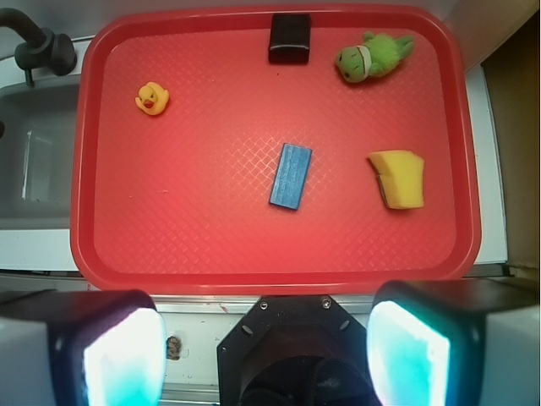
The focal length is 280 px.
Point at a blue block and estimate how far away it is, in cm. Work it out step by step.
Pixel: (290, 175)
Edge pixels: (283, 206), (298, 147)
Span in the image = √((298 - 283)² + (206 - 147)²) = 61 px
Actual span ≈ 6.2 cm
Depth = focal length × actual span / span in the image = 280 × 6.2 / 61 = 28.5 cm
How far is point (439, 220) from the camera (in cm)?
28.0
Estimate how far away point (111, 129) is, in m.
0.311
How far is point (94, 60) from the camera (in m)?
0.311
